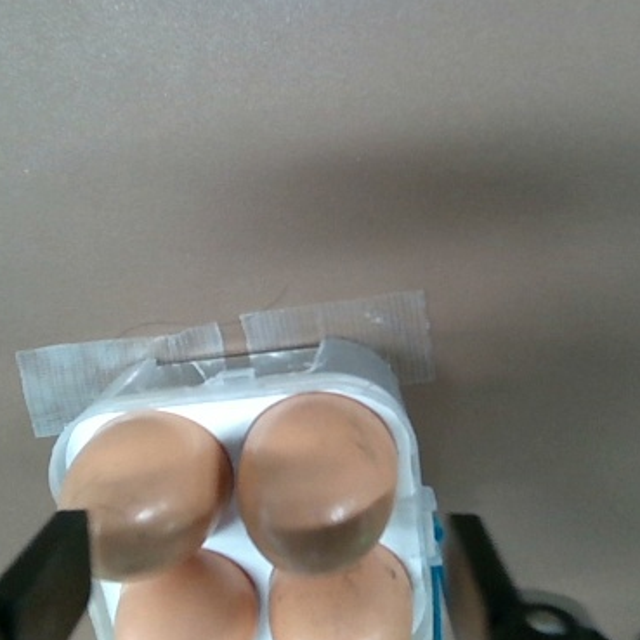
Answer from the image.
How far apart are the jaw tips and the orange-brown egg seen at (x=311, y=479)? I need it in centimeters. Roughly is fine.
approx 2 centimeters
